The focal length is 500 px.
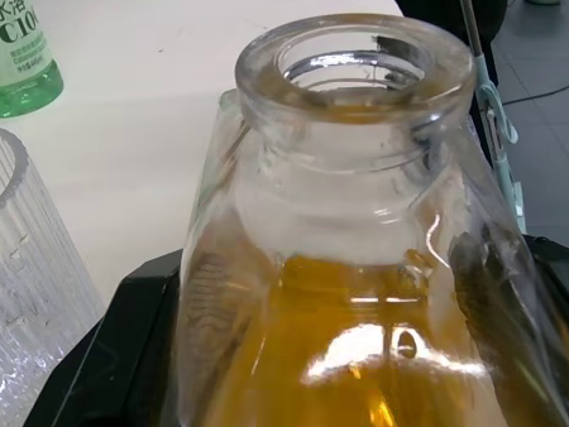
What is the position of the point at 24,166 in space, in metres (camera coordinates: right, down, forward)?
(-0.068, -0.012, 0.131)

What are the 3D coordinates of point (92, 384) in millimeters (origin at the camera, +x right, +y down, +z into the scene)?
(-24, 21, 62)

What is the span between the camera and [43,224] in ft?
0.450

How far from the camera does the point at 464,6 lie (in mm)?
1015

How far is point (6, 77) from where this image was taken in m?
0.322

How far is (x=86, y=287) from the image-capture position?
166mm

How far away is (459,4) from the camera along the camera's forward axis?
41.14 inches

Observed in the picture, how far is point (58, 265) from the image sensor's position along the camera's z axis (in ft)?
0.479

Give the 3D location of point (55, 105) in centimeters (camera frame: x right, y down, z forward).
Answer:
(-16.1, -7.6, 35.0)

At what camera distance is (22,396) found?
144 millimetres

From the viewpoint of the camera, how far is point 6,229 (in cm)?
12.3

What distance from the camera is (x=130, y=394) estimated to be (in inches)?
2.40
